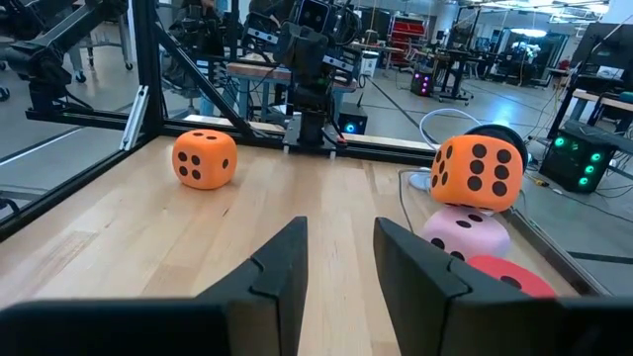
Q: Does the spot at pixel (56, 80) fall at a range of less than 1.6 feet from the camera?
A. No
B. Yes
A: A
Q: Checking: how far is the spot at pixel (584, 215) from the spot at pixel (534, 105)?
A. 39 feet
B. 9 feet
C. 19 feet
A: B
Q: Is the spot at pixel (592, 205) more than 15 feet from where the picture was taken?
A. Yes
B. No
A: B
Q: I'd like the distance from the camera to the spot at pixel (534, 105).
A. 10 feet
B. 15 feet
A: B
Q: So how far away from us is the spot at pixel (363, 120) in this picture?
A. 19 feet
B. 9 feet
A: B
Q: Kindly provide the distance between the spot at pixel (56, 80) and the spot at pixel (592, 205).
A. 11 feet
B. 25 feet
C. 2 feet
D. 5 feet
A: A
Q: Between the spot at pixel (567, 310) and the spot at pixel (584, 215), which is nearer the lens?
A. the spot at pixel (584, 215)
B. the spot at pixel (567, 310)
A: B
Q: Please determine how far apart the spot at pixel (363, 120) and the spot at pixel (321, 280) are.
A. 8 feet
B. 15 feet
A: A
